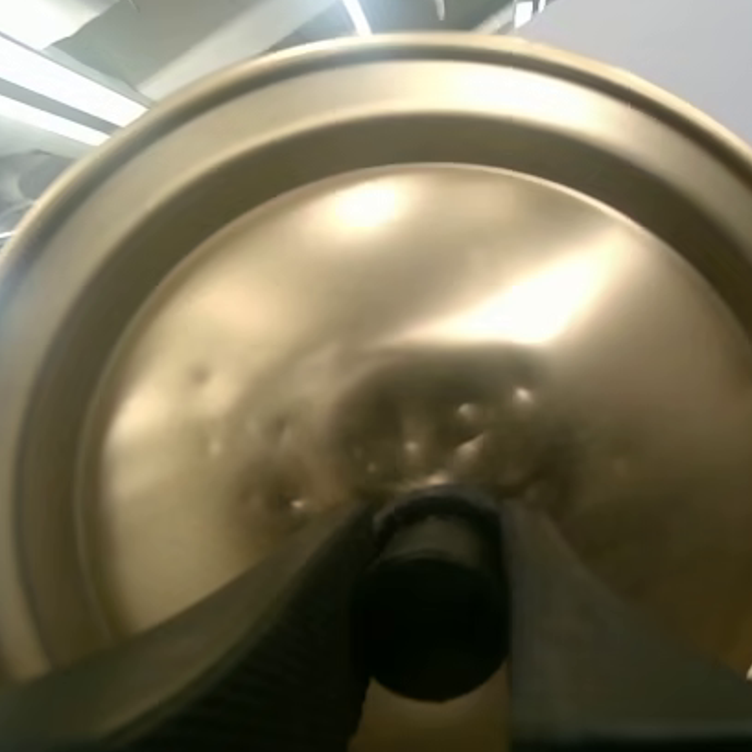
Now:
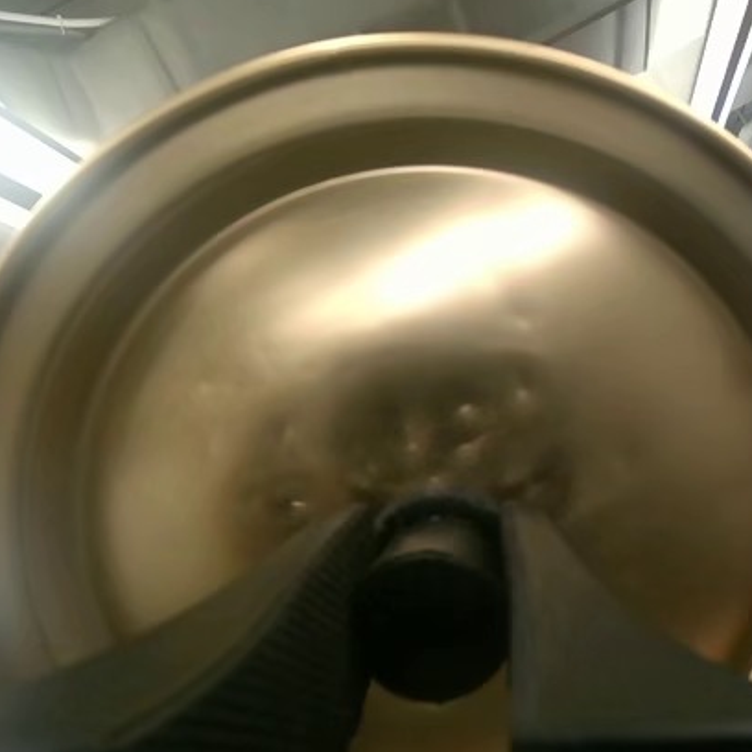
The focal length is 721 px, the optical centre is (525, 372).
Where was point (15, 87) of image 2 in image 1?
out of view
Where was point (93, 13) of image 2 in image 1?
out of view
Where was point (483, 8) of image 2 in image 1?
out of view
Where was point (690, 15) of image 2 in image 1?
out of view
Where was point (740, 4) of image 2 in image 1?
out of view
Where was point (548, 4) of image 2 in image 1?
out of view
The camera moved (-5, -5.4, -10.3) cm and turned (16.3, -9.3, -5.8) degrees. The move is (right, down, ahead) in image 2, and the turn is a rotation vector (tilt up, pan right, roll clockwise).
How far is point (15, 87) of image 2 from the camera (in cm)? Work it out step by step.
Same point in image 1: out of view, so can't triangulate
Depth: about 149.8 cm
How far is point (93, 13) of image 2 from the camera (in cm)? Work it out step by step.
Same point in image 1: out of view, so can't triangulate
Depth: about 152.7 cm
